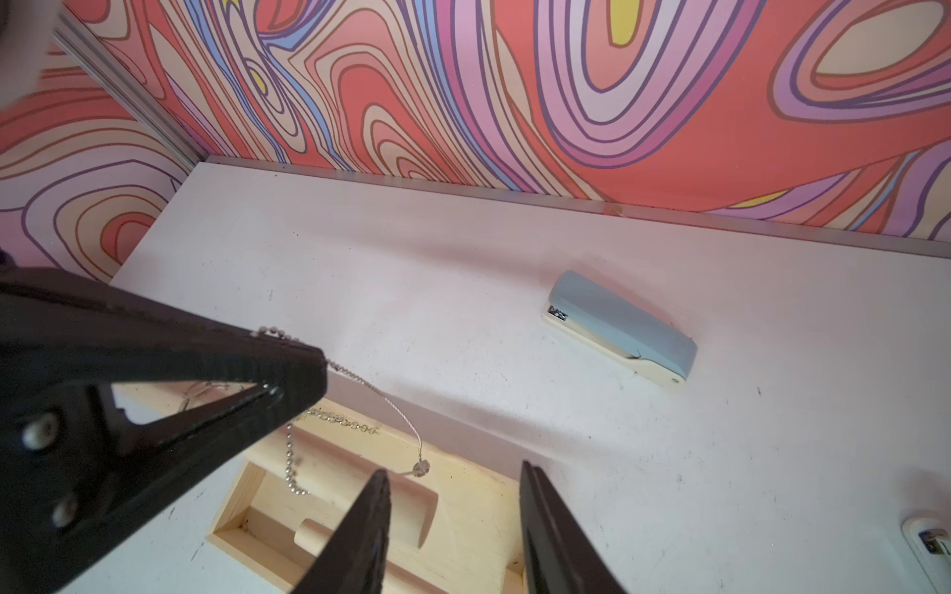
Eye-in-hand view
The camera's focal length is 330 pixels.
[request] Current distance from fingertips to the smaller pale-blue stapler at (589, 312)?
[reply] 27.1 centimeters
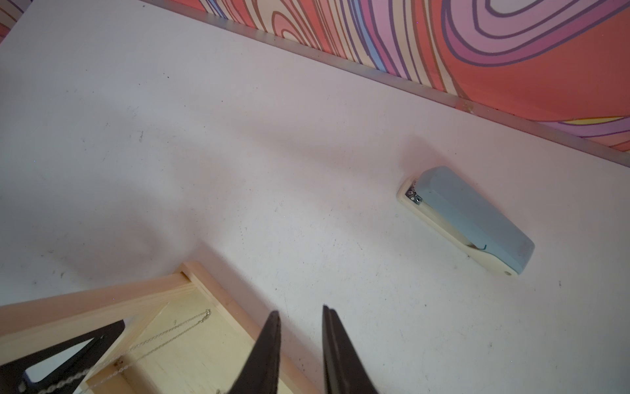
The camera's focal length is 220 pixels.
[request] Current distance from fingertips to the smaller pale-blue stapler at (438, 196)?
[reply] 21.2 centimeters
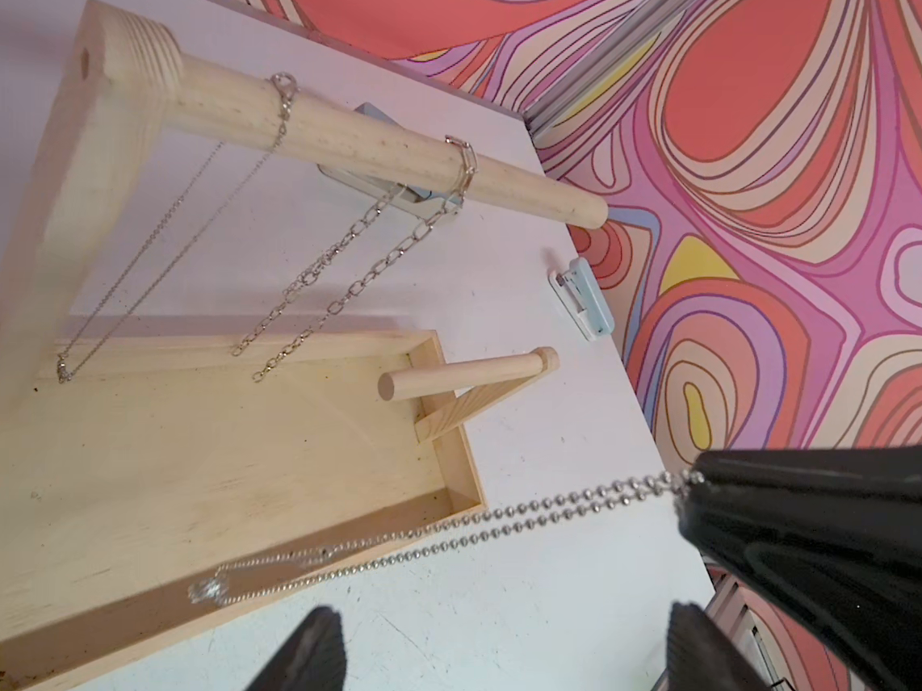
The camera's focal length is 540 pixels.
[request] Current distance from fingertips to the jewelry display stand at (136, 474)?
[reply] 29.3 centimeters
